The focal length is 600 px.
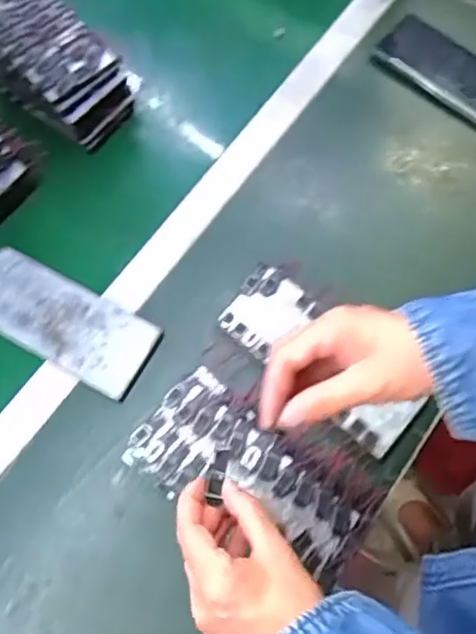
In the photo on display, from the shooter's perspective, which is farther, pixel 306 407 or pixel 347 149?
pixel 347 149

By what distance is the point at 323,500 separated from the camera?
20.06 inches

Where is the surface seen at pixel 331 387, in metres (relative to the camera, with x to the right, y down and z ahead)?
(0.057, 0.044, 0.377)

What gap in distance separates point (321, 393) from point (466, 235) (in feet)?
1.416

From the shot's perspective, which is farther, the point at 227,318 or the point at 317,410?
the point at 227,318

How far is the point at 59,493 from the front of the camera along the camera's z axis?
1.852 feet

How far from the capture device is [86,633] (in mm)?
521

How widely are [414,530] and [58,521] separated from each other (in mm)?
810

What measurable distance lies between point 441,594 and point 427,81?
52.8 centimetres

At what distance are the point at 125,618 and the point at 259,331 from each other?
278 mm

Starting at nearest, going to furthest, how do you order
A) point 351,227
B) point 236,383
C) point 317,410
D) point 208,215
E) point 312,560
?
point 317,410 → point 312,560 → point 236,383 → point 208,215 → point 351,227

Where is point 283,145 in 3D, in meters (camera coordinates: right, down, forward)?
(0.050, -0.188, 0.658)

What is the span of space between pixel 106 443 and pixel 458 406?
1.122ft

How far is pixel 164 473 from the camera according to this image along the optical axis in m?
0.517

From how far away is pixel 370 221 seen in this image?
0.717m

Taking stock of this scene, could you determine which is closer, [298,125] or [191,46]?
[298,125]

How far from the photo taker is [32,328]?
604 mm

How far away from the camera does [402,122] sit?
2.219 feet

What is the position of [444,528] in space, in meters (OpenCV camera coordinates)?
(0.368, 0.377, 1.099)

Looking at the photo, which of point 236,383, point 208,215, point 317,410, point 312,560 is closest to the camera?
point 317,410

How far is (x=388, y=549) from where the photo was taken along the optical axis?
1186mm

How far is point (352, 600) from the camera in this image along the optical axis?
0.379 metres

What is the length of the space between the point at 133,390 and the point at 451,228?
0.416 m
